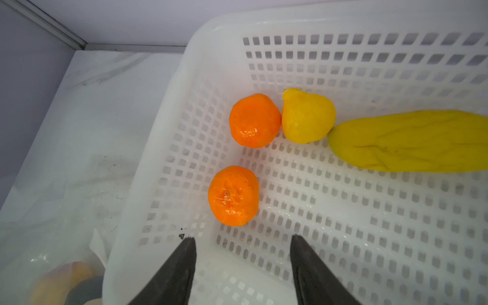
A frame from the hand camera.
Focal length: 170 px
how much further does the gripper need to advance to be level with the basket at x=148, y=172
Report lengths in cm. No need to be exact. Return JSON. Answer: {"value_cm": 7}
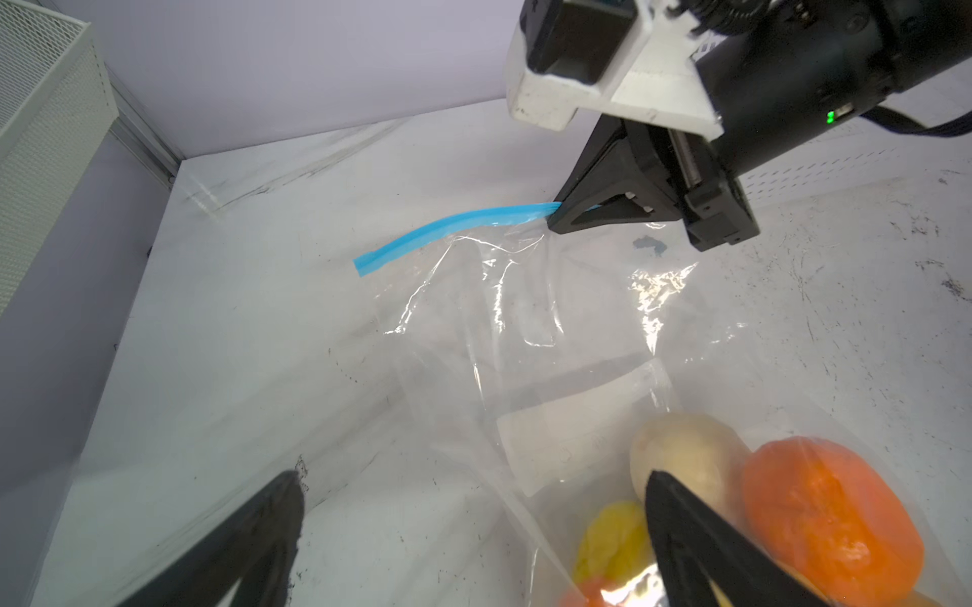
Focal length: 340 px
how much further does the gripper need to advance to be level with the cream-white bulb at x=684, y=451
Report lengths in cm. No need to be exact. Return JSON. Answer: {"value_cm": 8}
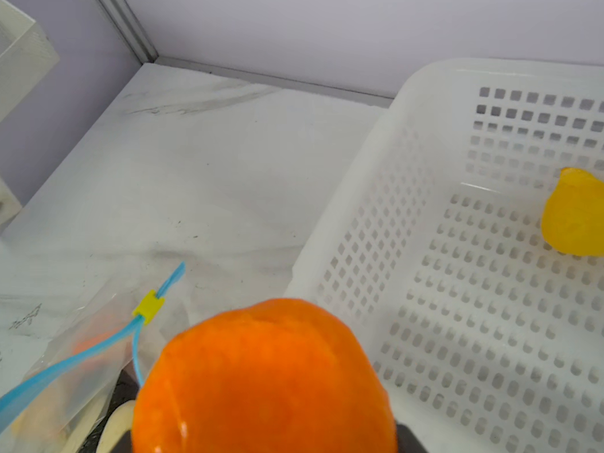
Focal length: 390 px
how much further does the gripper need to advance to be level with the white perforated plastic basket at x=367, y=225
Report lengths in cm. No need to be exact. Return JSON. Answer: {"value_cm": 19}
